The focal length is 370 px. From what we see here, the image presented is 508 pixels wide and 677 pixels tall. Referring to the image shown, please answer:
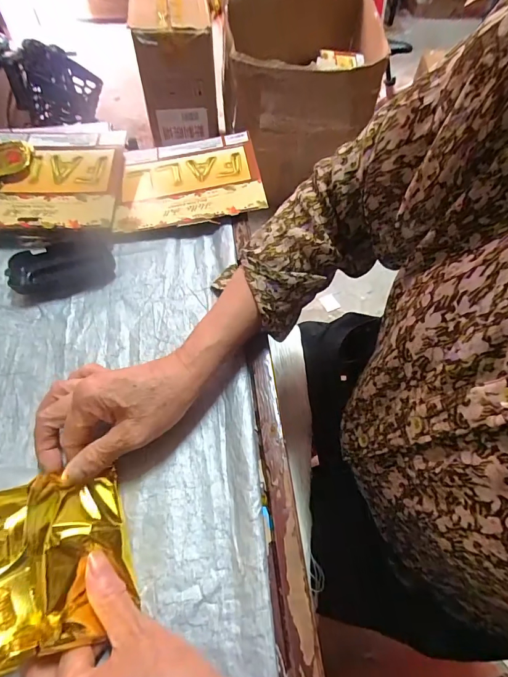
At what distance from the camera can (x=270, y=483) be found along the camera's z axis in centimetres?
31.3

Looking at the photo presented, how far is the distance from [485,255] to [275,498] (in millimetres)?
231

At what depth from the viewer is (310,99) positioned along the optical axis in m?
1.182

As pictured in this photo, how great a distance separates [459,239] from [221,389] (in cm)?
23.6

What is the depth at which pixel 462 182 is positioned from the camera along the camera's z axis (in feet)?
0.781

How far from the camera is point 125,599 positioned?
0.840ft

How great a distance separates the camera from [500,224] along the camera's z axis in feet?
0.719

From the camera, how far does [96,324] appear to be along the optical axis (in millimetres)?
406

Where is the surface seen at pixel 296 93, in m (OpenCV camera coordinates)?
(0.131, -0.762, 1.166)

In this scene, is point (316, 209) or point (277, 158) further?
point (277, 158)

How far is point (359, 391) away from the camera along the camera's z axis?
0.330 meters

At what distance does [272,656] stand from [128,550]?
0.128 m

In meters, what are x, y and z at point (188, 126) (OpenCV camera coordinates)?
(-0.253, -0.818, 1.444)

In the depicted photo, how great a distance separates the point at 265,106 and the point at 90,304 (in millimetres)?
1062

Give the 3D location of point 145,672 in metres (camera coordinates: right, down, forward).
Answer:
(-0.062, 0.191, 0.214)

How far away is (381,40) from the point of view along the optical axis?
143.5 centimetres

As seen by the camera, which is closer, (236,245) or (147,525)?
(147,525)

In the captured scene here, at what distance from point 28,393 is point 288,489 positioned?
0.869 feet

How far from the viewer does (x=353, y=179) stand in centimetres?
31.8

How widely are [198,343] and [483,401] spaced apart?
20.7cm

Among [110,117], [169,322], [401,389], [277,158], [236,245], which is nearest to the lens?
[401,389]

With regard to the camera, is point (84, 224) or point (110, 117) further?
point (110, 117)

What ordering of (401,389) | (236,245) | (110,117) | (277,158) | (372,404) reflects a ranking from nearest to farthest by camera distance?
(401,389), (372,404), (236,245), (277,158), (110,117)
